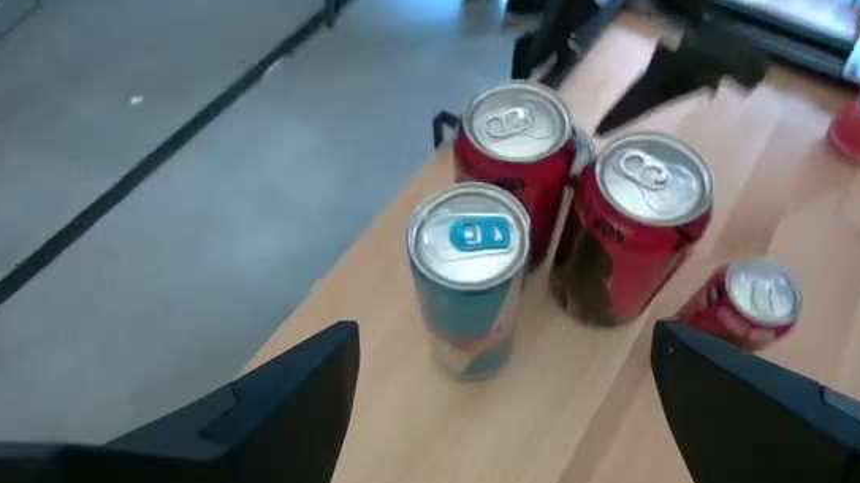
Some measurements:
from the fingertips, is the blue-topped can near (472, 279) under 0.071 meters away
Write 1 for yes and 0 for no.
0
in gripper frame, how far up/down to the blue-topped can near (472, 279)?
0.024 meters down
